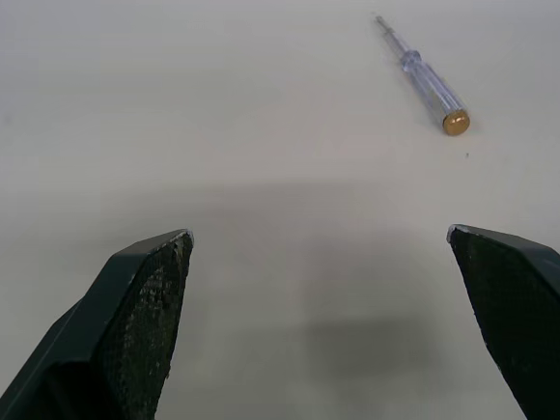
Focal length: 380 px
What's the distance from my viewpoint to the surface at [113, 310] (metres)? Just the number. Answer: 0.062
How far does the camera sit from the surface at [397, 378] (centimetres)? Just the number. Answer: 10.7
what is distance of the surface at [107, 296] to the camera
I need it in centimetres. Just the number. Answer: 6.5
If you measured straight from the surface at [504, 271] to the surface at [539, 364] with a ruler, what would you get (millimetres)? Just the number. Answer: 18
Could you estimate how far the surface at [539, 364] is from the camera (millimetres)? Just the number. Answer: 68
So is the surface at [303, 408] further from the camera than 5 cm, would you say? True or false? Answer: true
